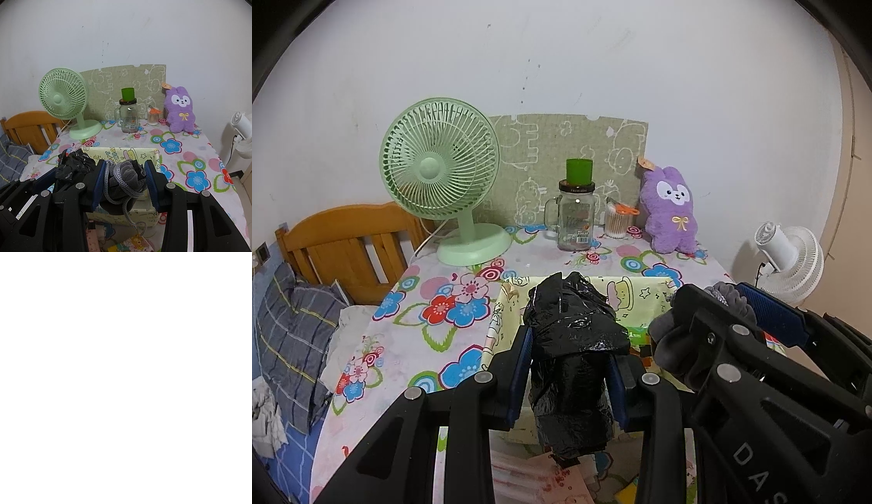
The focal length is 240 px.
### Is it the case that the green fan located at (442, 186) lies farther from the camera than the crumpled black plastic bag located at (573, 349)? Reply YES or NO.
YES

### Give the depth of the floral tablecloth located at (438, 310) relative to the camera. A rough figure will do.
34 centimetres

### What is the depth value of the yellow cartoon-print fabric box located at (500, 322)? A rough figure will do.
21 centimetres

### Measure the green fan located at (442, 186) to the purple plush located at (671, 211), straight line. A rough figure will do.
46 centimetres

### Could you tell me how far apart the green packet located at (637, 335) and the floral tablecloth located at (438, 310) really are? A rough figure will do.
30 centimetres

